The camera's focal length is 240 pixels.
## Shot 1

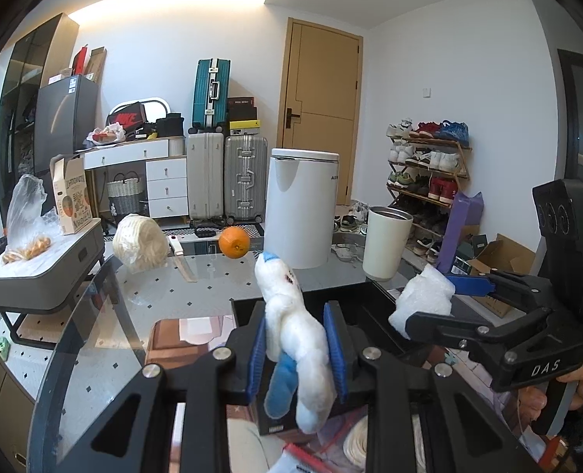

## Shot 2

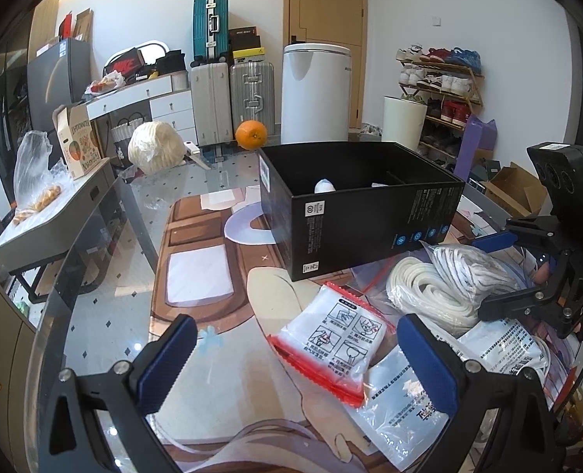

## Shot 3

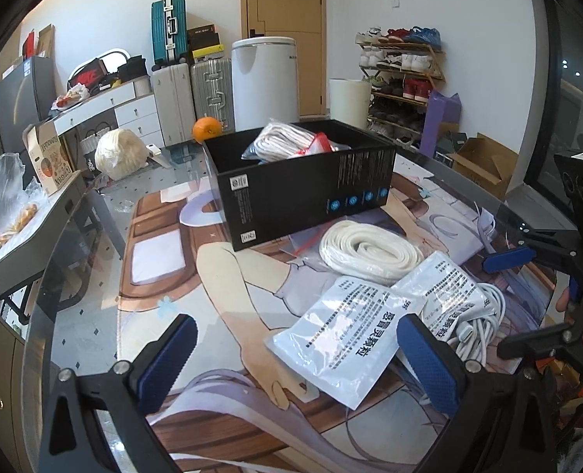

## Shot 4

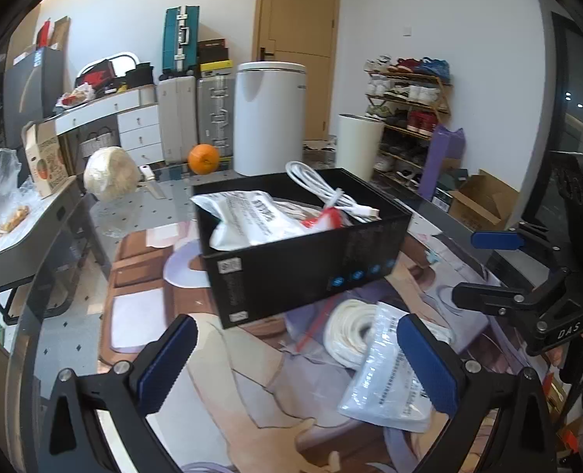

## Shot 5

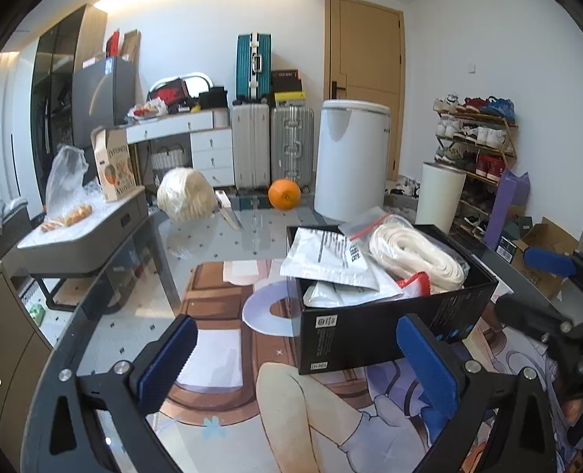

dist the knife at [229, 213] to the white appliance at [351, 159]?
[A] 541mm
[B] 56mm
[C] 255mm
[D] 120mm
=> [C] 255mm
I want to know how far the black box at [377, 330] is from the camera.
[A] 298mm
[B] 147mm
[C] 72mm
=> [B] 147mm
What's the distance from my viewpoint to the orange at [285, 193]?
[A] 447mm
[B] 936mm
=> [A] 447mm
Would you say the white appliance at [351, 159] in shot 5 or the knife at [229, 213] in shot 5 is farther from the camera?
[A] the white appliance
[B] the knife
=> [B] the knife
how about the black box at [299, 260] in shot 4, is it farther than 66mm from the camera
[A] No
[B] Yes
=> [B] Yes
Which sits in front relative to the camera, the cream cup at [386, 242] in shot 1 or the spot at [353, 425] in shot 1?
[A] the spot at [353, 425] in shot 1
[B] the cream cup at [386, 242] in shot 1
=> [A] the spot at [353, 425] in shot 1
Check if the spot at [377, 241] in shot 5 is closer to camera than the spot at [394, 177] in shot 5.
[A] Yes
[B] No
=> [A] Yes
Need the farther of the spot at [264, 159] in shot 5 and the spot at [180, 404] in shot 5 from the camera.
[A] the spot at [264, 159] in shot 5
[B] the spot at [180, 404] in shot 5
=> [A] the spot at [264, 159] in shot 5
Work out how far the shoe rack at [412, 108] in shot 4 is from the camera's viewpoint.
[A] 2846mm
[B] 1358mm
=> [B] 1358mm
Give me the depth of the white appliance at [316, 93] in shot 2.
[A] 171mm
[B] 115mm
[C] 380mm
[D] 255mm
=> [C] 380mm
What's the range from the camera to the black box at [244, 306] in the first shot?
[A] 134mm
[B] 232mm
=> [B] 232mm
